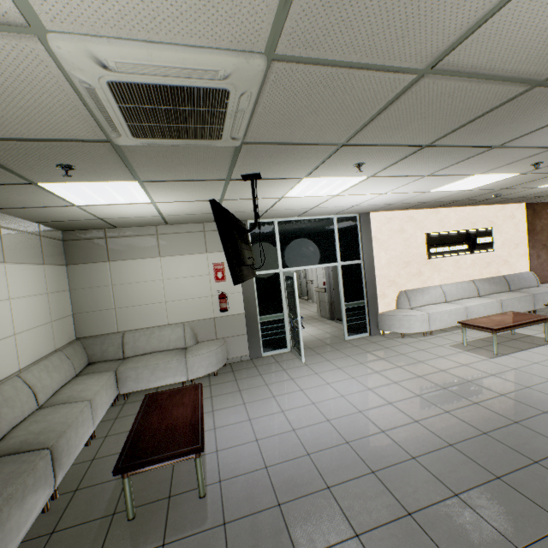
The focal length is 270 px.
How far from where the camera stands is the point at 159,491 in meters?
2.82

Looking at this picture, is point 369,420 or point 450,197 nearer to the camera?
point 369,420

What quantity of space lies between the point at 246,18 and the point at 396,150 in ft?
7.53

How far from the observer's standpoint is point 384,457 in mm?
2965

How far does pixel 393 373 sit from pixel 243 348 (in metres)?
3.27

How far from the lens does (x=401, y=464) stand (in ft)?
9.34

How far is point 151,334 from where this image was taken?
5.76 metres

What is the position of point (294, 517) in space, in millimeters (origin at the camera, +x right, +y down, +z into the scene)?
(175, 2118, 2383)

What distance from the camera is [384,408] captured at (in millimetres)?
3910

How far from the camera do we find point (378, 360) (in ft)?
18.6

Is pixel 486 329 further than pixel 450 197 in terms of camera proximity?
No

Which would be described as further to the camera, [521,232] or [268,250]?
[521,232]

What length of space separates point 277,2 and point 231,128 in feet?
3.09

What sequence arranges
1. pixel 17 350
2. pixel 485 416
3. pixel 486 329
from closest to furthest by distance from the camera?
pixel 485 416 < pixel 17 350 < pixel 486 329

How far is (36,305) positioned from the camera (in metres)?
4.36

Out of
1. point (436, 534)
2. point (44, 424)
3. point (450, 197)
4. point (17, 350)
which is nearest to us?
point (436, 534)

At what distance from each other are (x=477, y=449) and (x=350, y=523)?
1.69 m

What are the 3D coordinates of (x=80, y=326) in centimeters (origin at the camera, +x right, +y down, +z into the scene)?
(-397, 108, 561)

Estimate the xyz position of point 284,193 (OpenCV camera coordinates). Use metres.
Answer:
(0.17, -1.27, 4.35)

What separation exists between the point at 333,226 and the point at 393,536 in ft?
19.7

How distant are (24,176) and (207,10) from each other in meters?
2.64

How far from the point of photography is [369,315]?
24.0 feet

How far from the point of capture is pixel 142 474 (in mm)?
3090
